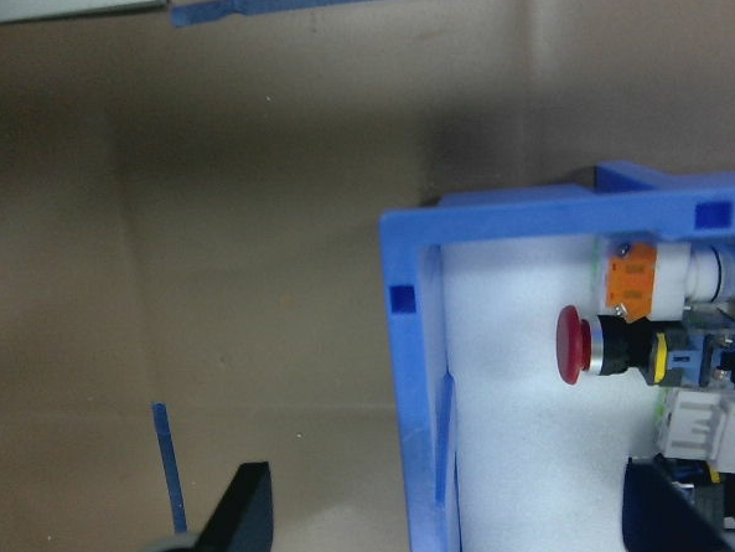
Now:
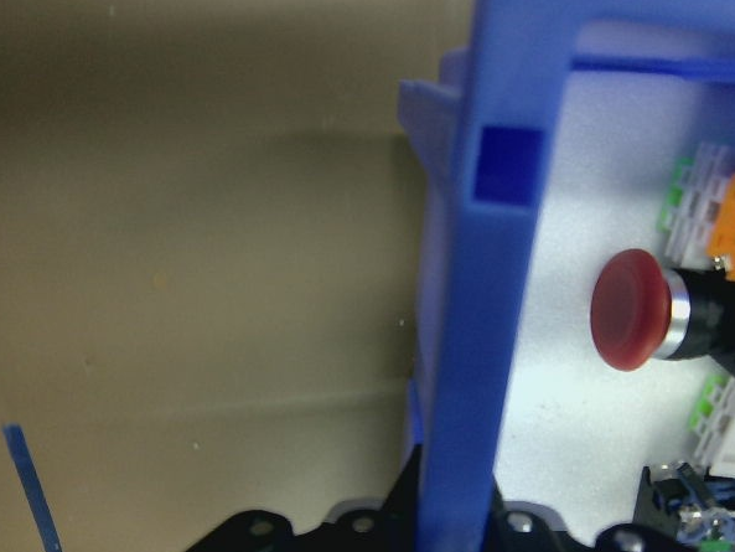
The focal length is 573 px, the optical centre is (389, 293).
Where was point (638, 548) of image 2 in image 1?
on the gripper
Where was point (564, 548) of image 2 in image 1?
on the gripper
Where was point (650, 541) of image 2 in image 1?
on the gripper
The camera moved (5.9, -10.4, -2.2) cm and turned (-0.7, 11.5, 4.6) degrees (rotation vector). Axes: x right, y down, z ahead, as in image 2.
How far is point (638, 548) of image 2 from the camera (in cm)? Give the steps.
Same point in image 1: it moves with the camera, so can't triangulate
Depth by eye: about 10.2 cm
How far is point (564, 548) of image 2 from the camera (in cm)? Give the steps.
Same point in image 1: it moves with the camera, so can't triangulate
Depth by eye: about 10.6 cm
